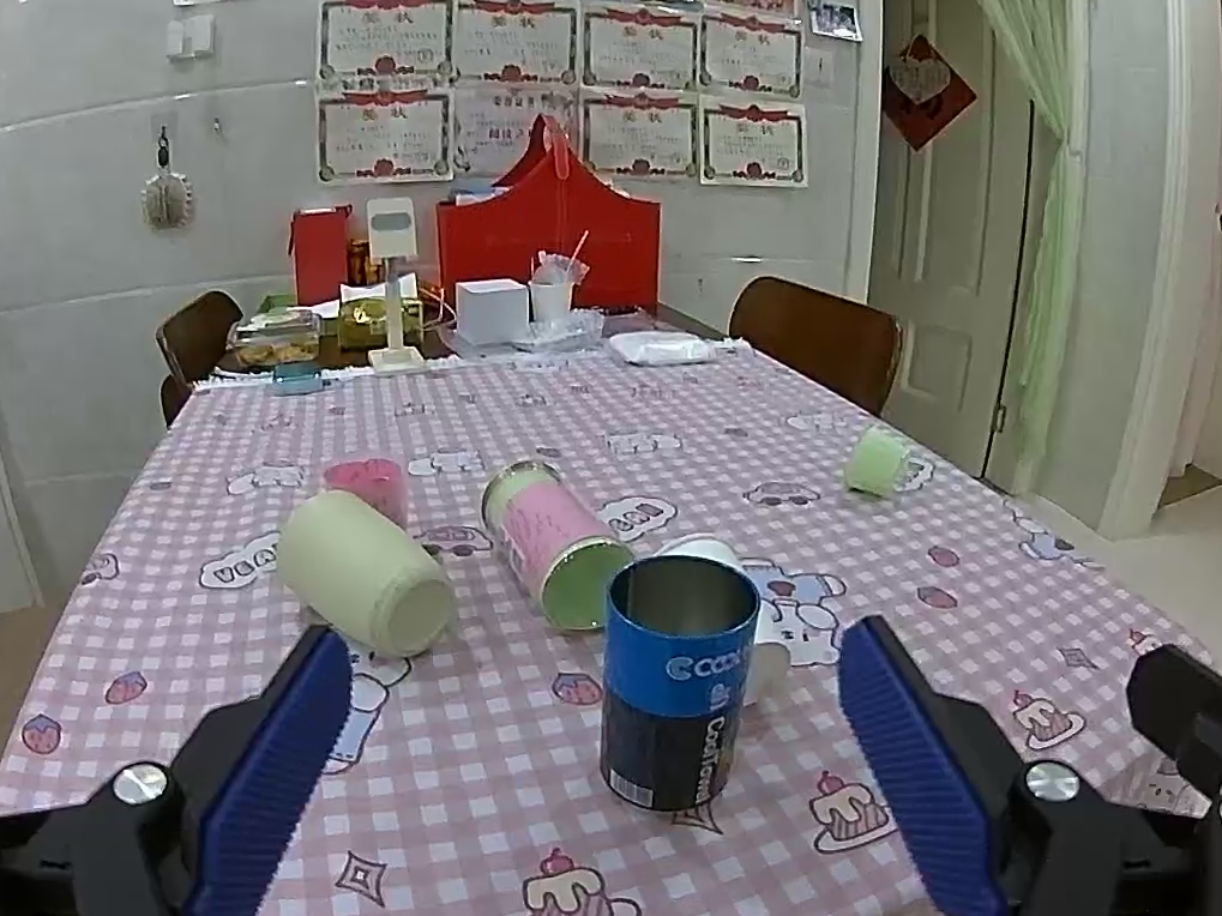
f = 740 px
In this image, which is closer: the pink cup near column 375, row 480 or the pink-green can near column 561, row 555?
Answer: The pink-green can.
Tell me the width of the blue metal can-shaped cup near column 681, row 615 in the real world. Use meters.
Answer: Approximately 0.059 meters.
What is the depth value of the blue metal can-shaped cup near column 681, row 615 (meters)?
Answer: Approximately 0.337 meters.
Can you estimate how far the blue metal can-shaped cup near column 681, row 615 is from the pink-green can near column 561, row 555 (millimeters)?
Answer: Approximately 117 millimeters.
